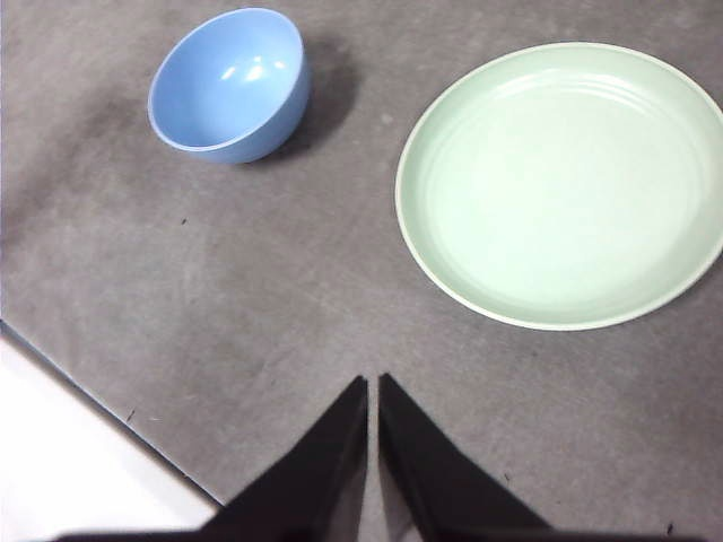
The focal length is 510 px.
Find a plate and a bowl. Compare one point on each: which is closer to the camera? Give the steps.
Plate: pixel (562, 182), depth ≈ 33.3 cm
Bowl: pixel (231, 82), depth ≈ 44.8 cm
Depths: 33.3 < 44.8
Closer: plate
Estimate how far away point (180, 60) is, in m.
0.425
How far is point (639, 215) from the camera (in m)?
0.310
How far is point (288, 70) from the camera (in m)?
0.430
